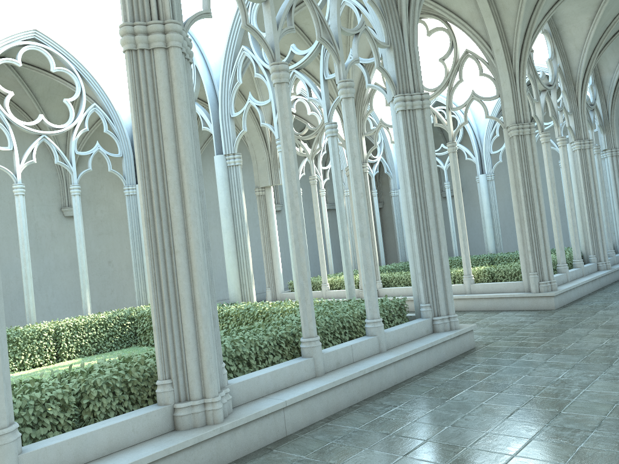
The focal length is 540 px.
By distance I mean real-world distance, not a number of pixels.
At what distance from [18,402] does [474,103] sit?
21782mm

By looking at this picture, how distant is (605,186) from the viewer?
59.4 feet

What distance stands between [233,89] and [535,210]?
7.03 metres

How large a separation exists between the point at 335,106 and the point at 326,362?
4.96 meters

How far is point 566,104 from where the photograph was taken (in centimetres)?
1529

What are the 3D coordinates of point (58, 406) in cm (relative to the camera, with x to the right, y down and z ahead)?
(-209, 145, 445)

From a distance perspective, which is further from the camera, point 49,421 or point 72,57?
point 72,57

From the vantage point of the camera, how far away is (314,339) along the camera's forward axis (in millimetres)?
6192

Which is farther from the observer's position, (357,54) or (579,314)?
(579,314)

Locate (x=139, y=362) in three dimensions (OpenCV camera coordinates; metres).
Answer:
(-1.71, 1.32, 5.40)

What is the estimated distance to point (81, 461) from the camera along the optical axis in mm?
4147

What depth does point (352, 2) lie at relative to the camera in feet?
30.0

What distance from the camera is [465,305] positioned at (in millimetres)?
12671

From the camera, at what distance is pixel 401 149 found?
8558mm

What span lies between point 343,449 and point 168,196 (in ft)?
9.12

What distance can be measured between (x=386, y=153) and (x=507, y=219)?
6749 millimetres

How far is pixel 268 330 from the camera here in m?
6.65

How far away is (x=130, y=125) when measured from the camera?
14.6m

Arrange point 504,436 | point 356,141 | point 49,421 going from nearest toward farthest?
1. point 49,421
2. point 504,436
3. point 356,141

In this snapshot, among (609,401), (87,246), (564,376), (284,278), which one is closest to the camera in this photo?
(609,401)

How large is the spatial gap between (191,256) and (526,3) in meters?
9.93

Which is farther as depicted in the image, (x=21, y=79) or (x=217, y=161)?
(x=21, y=79)

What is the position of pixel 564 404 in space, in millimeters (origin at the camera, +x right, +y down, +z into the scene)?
(2538, 1715, 5327)
